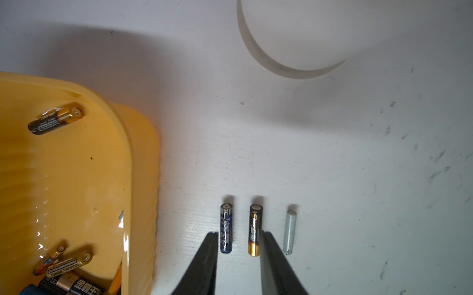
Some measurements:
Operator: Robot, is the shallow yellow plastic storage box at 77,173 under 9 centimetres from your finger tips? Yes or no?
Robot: No.
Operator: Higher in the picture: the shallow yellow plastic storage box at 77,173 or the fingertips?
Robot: The shallow yellow plastic storage box at 77,173.
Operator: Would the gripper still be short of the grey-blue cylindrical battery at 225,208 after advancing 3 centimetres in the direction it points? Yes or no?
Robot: Yes.
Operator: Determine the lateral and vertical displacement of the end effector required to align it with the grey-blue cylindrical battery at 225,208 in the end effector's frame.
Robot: 1.2 centimetres to the left, then 4.4 centimetres down.
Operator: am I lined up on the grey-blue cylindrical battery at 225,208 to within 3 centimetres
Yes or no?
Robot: No.
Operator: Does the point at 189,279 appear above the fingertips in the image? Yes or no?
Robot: No.
